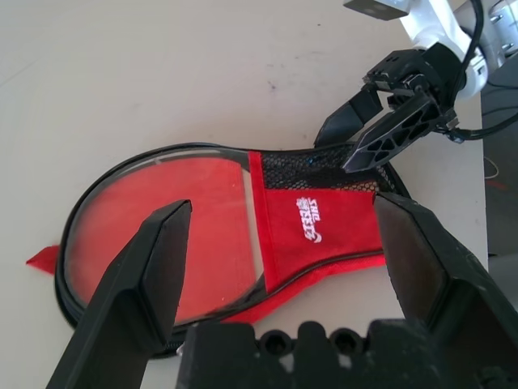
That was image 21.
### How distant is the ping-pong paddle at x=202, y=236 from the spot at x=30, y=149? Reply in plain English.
Straight line: 9.4 inches.

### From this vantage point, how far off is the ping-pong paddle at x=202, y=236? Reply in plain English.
Its depth is about 10.8 inches.

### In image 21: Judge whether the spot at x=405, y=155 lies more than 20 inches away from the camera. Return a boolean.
False

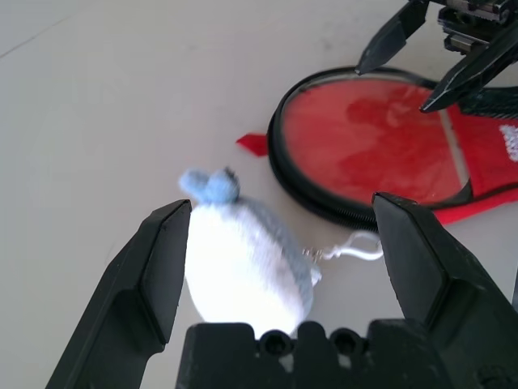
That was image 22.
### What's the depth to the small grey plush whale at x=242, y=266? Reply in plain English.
Maybe 5.8 inches.

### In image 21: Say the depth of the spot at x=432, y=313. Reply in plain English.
Maybe 3.2 inches.

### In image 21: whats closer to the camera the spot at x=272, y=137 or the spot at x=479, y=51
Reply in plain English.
The spot at x=479, y=51 is nearer.

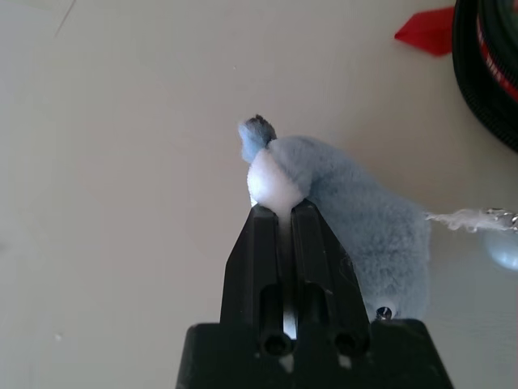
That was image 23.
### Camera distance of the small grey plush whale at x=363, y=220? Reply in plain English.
Approximately 5.0 inches.

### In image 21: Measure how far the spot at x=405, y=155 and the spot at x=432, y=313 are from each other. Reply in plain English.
Straight line: 11.2 inches.

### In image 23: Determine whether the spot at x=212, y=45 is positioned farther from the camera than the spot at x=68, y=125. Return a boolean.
False

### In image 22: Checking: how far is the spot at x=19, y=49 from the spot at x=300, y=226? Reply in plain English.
I'd say 17.4 inches.

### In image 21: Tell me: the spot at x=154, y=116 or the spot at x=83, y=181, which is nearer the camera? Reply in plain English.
Should be the spot at x=83, y=181.

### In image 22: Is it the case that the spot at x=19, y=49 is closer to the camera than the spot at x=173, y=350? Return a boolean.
False

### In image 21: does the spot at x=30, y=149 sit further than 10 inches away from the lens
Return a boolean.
True

